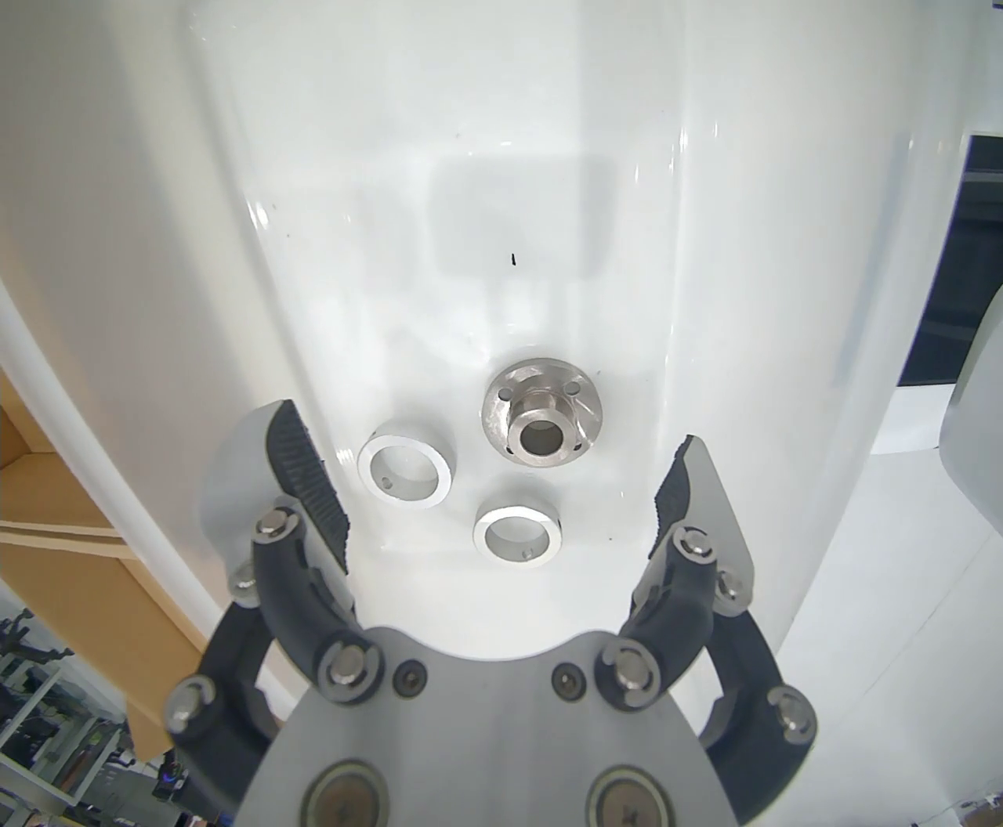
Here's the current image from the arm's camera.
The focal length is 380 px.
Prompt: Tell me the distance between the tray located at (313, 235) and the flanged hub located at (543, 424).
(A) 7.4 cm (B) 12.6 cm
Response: B

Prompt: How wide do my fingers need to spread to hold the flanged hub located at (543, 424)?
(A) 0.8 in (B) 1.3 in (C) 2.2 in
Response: C

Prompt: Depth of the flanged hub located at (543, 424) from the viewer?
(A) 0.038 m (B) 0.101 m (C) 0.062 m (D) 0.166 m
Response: D

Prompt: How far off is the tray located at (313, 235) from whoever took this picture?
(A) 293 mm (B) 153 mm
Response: B

